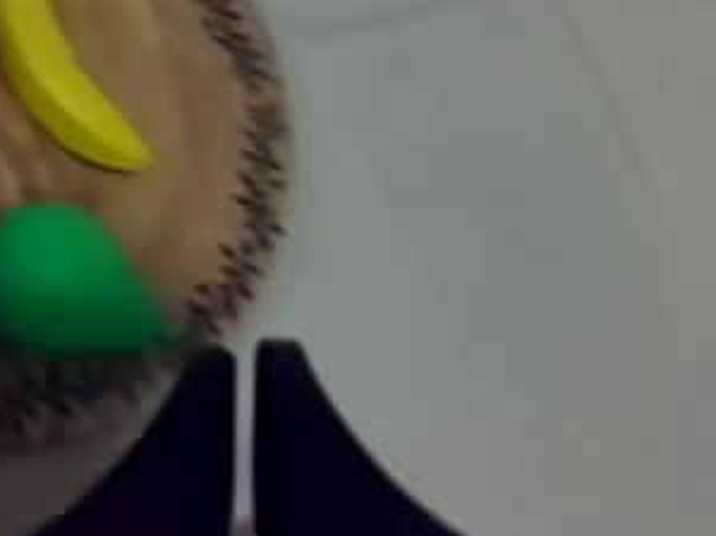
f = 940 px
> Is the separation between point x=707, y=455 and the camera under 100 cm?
Yep.
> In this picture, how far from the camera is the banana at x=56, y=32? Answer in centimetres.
Maybe 39.8 cm.
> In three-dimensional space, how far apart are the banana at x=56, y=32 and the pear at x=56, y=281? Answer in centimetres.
12.3 cm
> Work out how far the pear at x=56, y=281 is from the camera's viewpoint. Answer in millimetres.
It's about 354 mm away.
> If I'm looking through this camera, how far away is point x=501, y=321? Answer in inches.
20.1 in, roughly.
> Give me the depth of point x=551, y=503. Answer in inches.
Somewhere near 19.8 in.
